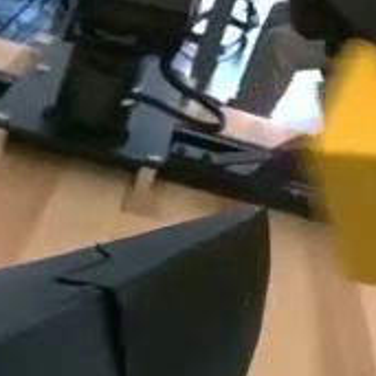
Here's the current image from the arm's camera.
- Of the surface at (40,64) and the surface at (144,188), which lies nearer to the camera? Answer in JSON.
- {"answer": "surface at (144,188)"}
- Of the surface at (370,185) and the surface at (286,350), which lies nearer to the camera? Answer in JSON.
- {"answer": "surface at (370,185)"}
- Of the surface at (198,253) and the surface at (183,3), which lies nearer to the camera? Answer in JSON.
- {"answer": "surface at (198,253)"}
